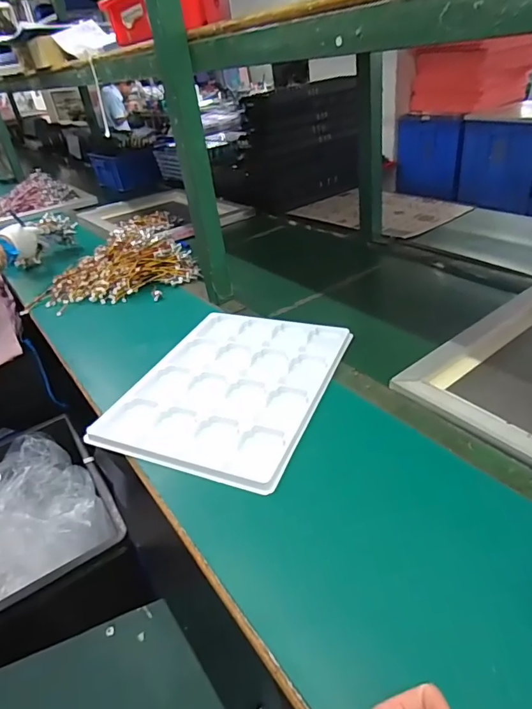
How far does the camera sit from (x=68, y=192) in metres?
1.904

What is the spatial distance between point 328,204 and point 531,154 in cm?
147.4

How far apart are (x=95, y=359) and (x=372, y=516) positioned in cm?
59.3

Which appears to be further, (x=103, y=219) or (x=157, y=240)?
(x=103, y=219)

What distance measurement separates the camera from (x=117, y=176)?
203.6cm

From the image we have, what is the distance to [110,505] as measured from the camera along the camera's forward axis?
0.826 metres

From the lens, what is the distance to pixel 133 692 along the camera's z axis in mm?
630

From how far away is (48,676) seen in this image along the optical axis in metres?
0.647

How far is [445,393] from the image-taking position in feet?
2.073

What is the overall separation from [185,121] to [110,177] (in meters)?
1.492

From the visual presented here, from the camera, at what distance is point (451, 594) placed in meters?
0.413

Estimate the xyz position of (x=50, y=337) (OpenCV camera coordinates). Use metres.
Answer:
(-0.440, -0.034, 0.920)

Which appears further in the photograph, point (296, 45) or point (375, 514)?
point (296, 45)

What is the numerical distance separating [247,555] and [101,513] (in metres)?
0.455

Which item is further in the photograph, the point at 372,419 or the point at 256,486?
the point at 372,419

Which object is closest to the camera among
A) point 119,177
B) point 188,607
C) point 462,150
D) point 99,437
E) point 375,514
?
point 375,514

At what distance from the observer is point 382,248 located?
1.117 metres

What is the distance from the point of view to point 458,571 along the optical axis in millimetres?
423

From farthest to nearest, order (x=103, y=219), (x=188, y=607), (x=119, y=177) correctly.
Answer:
(x=119, y=177) > (x=103, y=219) > (x=188, y=607)

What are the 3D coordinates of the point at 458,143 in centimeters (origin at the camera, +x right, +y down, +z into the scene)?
(107.0, -116.9, 250.4)

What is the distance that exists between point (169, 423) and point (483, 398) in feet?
1.461

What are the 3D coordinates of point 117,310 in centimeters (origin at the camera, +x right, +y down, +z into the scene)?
(-32.8, -9.8, 99.5)

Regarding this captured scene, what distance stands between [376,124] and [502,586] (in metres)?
0.944
